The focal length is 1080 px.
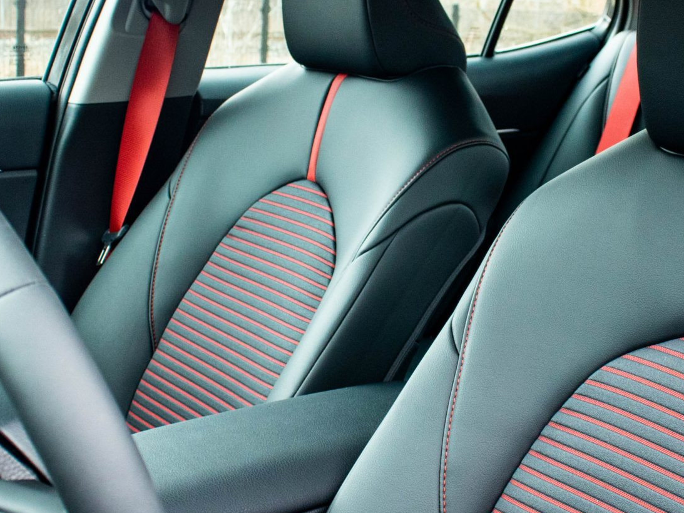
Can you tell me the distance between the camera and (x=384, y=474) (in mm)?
1217

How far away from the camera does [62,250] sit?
2275 mm

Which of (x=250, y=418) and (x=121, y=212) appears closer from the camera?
(x=250, y=418)

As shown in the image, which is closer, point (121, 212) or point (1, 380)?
point (1, 380)

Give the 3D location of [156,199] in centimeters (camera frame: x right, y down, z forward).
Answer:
(-35, -11, 210)

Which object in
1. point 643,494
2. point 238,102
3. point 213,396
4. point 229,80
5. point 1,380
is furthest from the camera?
point 229,80

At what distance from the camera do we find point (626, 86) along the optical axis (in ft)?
9.27

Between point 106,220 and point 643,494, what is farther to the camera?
point 106,220

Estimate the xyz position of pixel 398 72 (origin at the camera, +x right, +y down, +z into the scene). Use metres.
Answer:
(0.10, -0.33, 1.93)

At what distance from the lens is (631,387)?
113 centimetres

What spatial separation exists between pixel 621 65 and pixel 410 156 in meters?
1.34

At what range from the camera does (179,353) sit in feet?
6.24

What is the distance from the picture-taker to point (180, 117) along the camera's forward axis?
94.7 inches

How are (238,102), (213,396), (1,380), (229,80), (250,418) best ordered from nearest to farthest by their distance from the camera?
(1,380)
(250,418)
(213,396)
(238,102)
(229,80)

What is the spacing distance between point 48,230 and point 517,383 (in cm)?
136

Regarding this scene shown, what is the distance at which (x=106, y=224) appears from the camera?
236 centimetres

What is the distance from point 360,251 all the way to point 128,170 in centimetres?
79

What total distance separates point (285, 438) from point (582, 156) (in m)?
1.72

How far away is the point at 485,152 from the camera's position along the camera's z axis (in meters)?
1.87

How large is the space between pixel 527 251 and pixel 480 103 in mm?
760

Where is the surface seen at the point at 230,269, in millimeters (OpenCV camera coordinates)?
(-195, 25, 1924)

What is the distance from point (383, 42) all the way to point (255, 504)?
95 cm

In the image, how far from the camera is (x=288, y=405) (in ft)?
4.89
